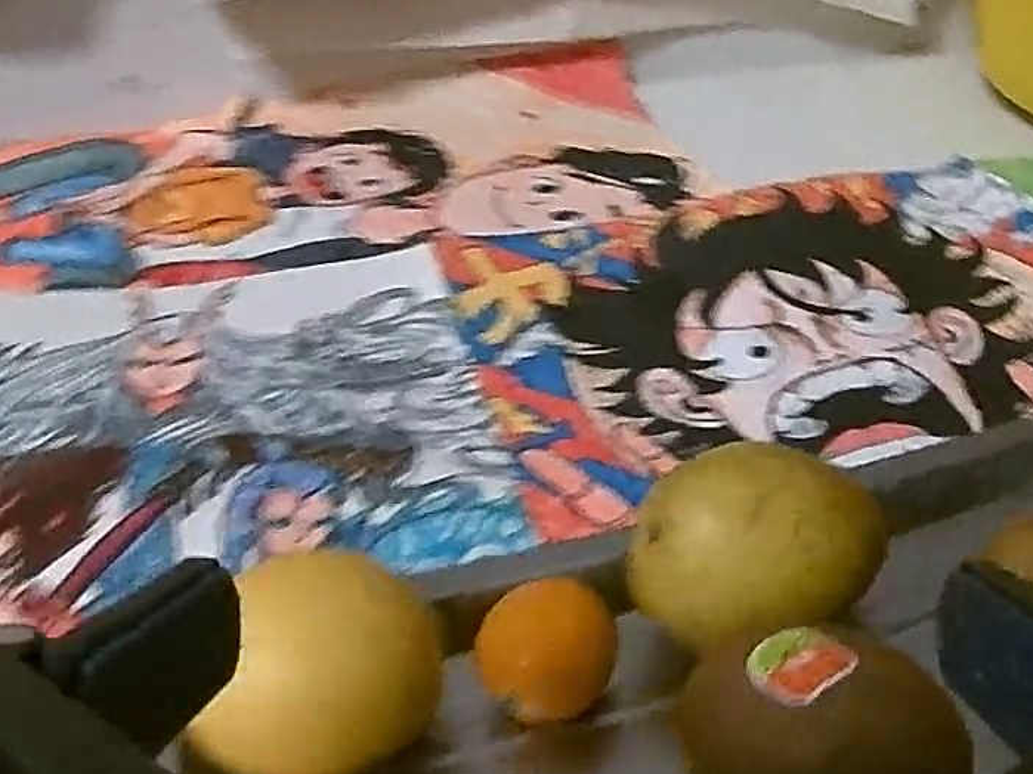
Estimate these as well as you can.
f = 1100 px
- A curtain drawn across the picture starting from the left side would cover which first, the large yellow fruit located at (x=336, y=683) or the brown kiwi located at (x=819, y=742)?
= the large yellow fruit
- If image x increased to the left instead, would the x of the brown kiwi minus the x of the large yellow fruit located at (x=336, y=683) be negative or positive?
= negative
